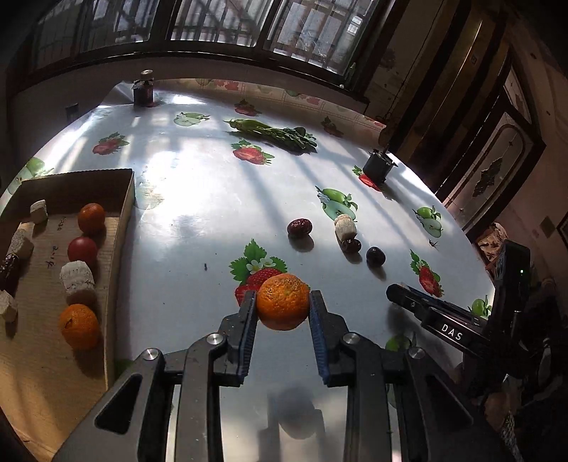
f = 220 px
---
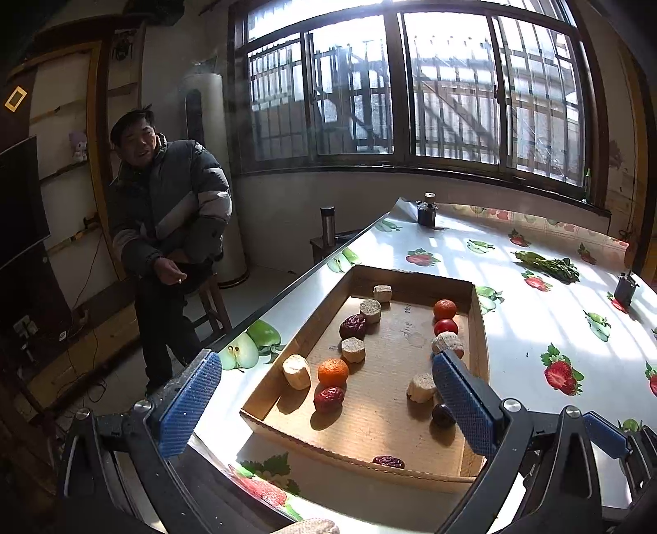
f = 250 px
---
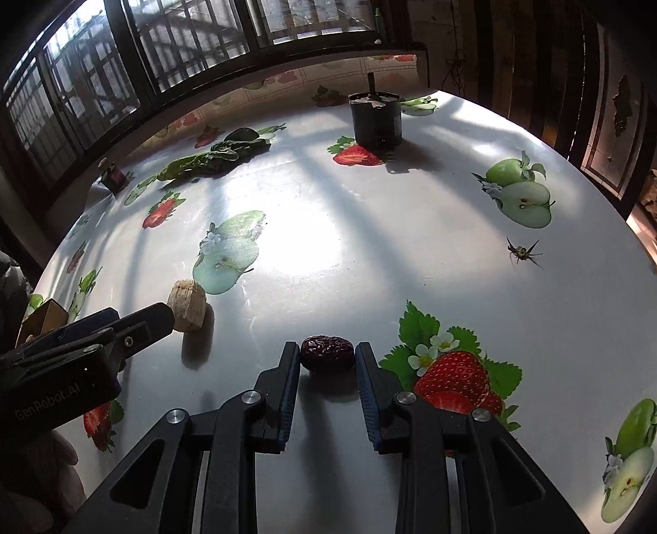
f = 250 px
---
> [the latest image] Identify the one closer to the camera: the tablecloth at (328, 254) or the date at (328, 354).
the date
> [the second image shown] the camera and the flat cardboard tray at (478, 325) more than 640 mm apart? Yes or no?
no
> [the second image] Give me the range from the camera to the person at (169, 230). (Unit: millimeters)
832 mm
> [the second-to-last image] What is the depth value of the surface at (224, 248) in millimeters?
1870 mm
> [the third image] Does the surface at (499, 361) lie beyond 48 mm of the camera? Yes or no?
yes
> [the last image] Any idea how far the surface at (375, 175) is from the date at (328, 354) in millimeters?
178 mm
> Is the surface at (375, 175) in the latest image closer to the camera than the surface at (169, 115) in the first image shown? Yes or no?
yes
